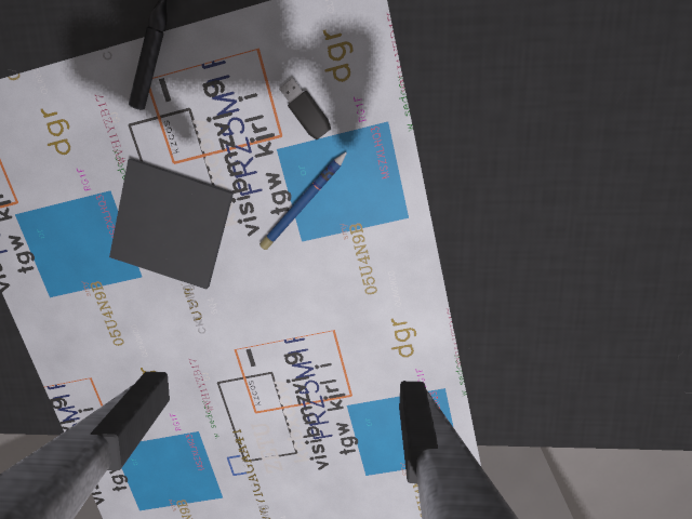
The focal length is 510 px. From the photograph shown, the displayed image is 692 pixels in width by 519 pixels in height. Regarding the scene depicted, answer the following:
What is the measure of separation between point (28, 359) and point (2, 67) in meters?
0.231

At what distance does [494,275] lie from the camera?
37.7cm

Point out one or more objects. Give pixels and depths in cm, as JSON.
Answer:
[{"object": "tile", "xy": [170, 223], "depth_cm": 37.6}, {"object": "pen", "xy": [302, 201], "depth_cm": 36.4}, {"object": "USB stick", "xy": [305, 109], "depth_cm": 34.4}]

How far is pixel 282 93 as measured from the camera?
34.4cm

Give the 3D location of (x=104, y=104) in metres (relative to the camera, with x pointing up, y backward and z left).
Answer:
(0.110, -0.362, 0.172)

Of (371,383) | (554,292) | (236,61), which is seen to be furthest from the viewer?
(371,383)

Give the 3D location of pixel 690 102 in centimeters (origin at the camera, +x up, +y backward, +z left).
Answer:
(10.3, -33.4, -22.6)

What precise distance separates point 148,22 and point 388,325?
0.272 m

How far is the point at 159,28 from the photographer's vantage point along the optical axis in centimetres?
33.8

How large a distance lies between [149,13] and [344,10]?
5.18 inches

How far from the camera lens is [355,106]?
350mm

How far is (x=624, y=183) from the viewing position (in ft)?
1.153

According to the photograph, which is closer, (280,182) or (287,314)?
(280,182)

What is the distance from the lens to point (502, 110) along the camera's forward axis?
34.4 centimetres

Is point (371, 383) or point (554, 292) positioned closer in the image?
point (554, 292)

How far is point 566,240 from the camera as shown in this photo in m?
0.366

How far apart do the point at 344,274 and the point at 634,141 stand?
0.721 ft

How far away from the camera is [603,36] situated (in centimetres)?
32.7
